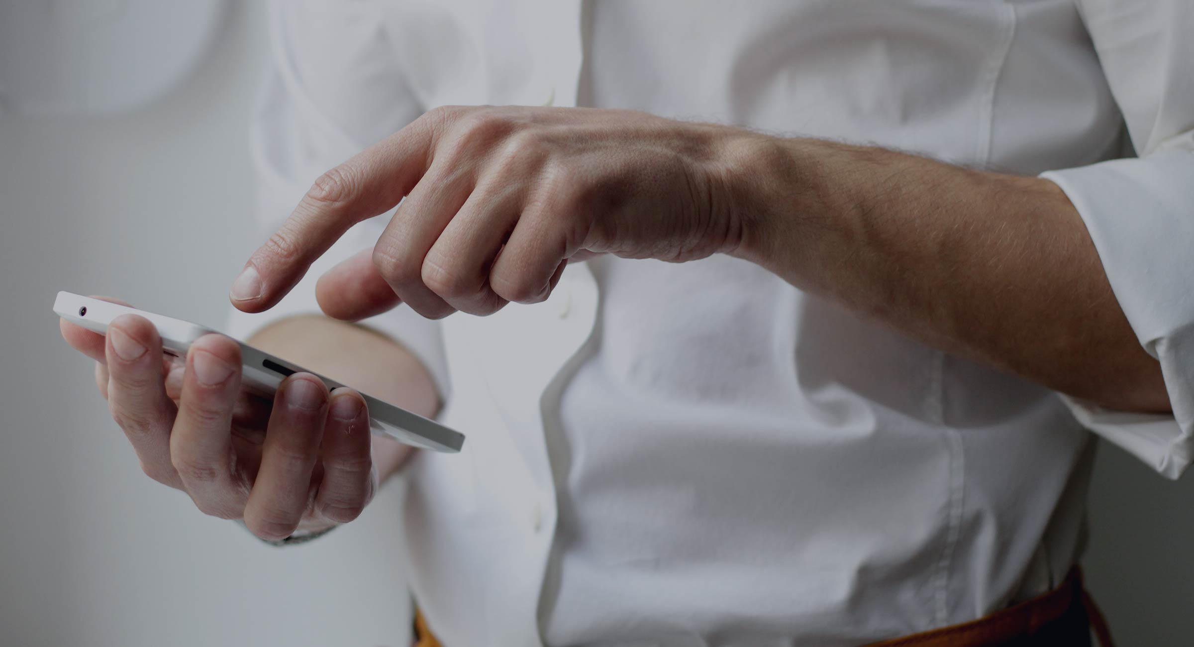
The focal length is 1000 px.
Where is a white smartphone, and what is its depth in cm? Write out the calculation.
Pixel: (261, 372)
Edge pixels: (61, 296), (462, 443)
Size in the image = √((462 - 61)² + (443 - 296)²) = 427 px
Real size ≈ 13.2 cm
Depth = focal length × real size / size in the image = 1000 × 13.2 / 427 = 30.9 cm
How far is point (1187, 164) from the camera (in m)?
0.369
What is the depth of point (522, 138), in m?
0.298
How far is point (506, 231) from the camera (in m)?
0.296
